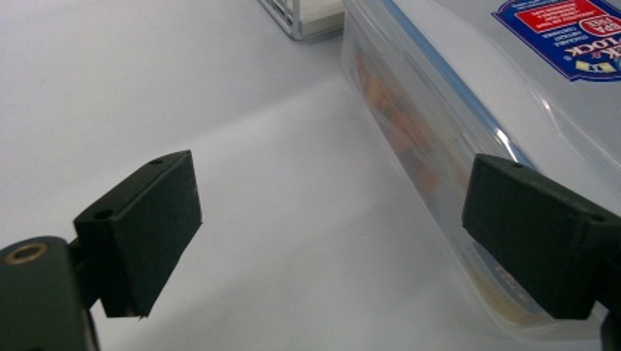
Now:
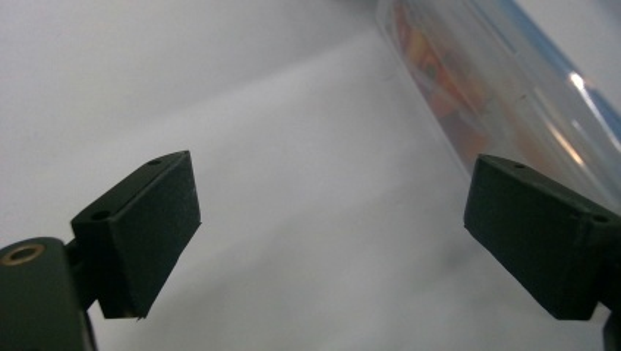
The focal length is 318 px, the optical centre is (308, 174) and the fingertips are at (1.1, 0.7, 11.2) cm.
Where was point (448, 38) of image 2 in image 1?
[396, 86]
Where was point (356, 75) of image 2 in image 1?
[324, 115]
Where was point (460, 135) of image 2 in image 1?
[416, 169]
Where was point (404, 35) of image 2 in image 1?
[365, 80]
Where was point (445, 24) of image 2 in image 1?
[394, 73]
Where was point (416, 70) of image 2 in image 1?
[376, 111]
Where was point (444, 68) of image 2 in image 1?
[396, 110]
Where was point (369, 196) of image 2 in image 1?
[339, 223]
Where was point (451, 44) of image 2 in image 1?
[399, 91]
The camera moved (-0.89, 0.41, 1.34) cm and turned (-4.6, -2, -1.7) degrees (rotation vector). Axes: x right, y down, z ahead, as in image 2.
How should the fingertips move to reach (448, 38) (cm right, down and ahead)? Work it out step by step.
In image 1: (396, 86)
Lens distortion: small
Corrected for the turn = (396, 86) rotated by (4.6, 2, 1.7) degrees = (414, 60)
Disparity in x = 414 − 448 = -34 px
Pixels from centre = 414 − 308 = 106 px
Depth = (focal length × move right − pixels from centre × move ahead) / disparity = (318 × (-0.89) − 106 × 1.34) / (-34) = (-283.02 − 142.04) / (-34) = -425.06 / (-34) = 12.5 cm
Right of the camera = (x − centre x) × depth / focal length = (448 − 308) × 12.5 / 318 = 5.5 cm
Down from the camera = (y − centre y) × depth / focal length = (38 − 174) × 12.5 / 318 = -5.3 cm
Offset = (right, down, depth) − fingertips = (5.5, -5.3, 12.5) − (1.1, 0.7, 11.2) = (4.4, -6.0, 1.3) cm
Is that point where the fingertips would close? no
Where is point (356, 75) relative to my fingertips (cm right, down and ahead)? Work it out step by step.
In image 1: (324, 115)
Lens distortion: small
Corrected for the turn = (324, 115) rotated by (4.6, 2, 1.7) degrees = (338, 89)
Disparity in x = 338 − 356 = -18 px
Pixels from centre = 338 − 308 = 30 px
Depth = (focal length × move right − pixels from centre × move ahead) / disparity = (318 × (-0.89) − 30 × 1.34) / (-18) = (-283.02 − 40.2) / (-18) = -323.22 / (-18) = 18.0 cm
Right of the camera = (x − centre x) × depth / focal length = (356 − 308) × 18.0 / 318 = 2.7 cm
Down from the camera = (y − centre y) × depth / focal length = (75 − 174) × 18.0 / 318 = -5.6 cm
Offset = (right, down, depth) − fingertips = (2.7, -5.6, 18.0) − (1.1, 0.7, 11.2) = (1.6, -6.3, 6.8) cm
Is that point where the fingertips would close? no
